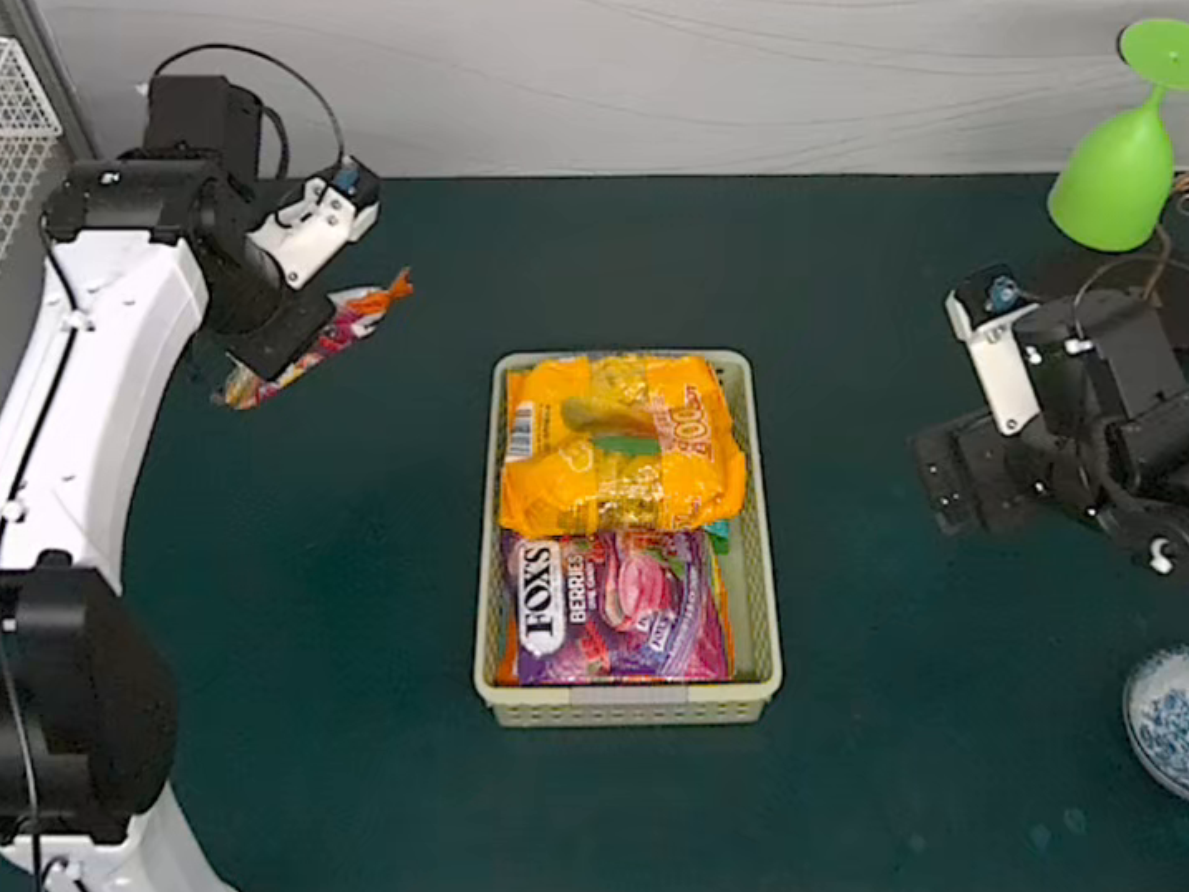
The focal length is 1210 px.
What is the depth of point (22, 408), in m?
0.513
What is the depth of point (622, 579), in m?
0.879
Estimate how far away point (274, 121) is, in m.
0.732
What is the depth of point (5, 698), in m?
0.441
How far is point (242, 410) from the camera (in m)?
0.864
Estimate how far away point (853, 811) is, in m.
0.853
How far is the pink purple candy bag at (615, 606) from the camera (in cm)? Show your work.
Endpoints: (615, 528), (615, 685)
Actual span ≈ 11.8 cm
Span in pixels = 685 - 528 = 157 px
Distance from the camera = focal length * actual span / span in pixels = 1210 * 11.8 / 157 = 90.9 cm
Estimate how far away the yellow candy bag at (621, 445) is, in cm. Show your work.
Endpoints: (499, 445), (743, 445)
Actual span ≈ 18.6 cm
Span in pixels = 743 - 499 = 244 px
Distance from the camera = focal length * actual span / span in pixels = 1210 * 18.6 / 244 = 92.2 cm
